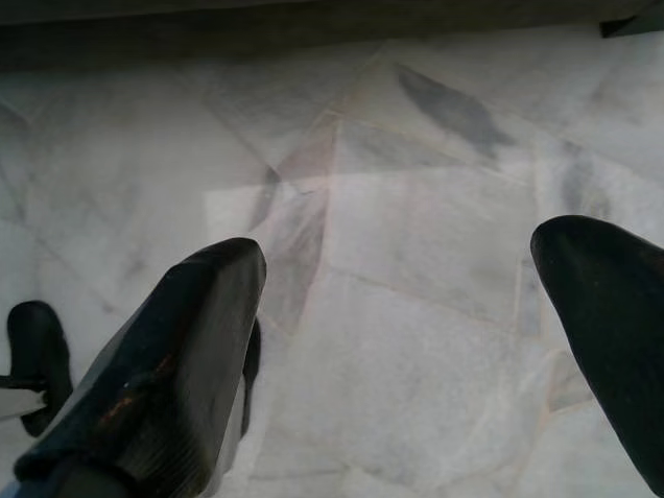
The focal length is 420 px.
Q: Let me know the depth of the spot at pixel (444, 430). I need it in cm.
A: Around 65.7 centimetres
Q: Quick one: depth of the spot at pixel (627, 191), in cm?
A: Around 70.6 centimetres
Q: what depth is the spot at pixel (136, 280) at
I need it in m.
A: Around 0.627 metres
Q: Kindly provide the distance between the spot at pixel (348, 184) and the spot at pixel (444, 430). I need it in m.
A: Around 0.408 metres
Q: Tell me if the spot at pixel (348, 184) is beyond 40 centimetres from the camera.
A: Yes
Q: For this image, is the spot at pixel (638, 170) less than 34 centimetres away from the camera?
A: No
